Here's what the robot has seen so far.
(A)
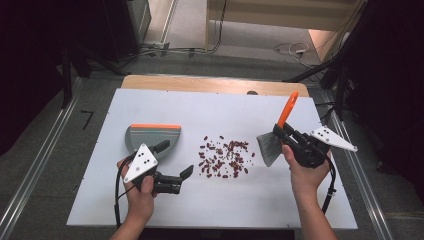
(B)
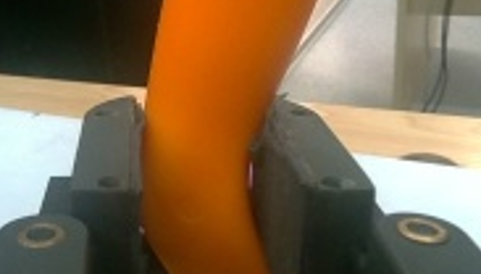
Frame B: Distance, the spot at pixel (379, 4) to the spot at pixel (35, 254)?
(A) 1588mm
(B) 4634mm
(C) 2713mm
(C)
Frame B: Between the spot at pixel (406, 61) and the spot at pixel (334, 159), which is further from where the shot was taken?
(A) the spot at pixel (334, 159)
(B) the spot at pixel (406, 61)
(B)
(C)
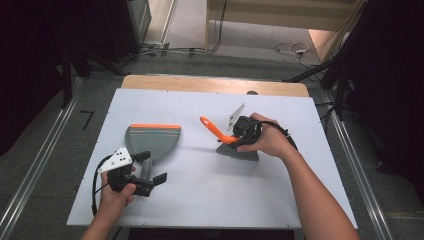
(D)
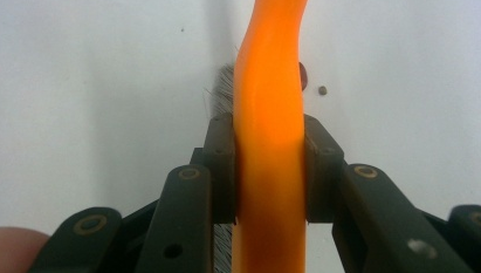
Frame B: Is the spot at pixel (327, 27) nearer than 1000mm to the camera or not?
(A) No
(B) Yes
(A)
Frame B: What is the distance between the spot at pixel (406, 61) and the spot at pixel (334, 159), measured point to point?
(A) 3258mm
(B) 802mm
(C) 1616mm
(C)
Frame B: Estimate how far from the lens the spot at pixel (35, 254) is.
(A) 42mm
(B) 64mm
(B)
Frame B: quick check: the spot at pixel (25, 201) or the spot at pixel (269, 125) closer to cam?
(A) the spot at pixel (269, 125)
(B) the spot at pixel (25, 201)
(A)
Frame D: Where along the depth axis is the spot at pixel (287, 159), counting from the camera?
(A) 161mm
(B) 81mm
(B)
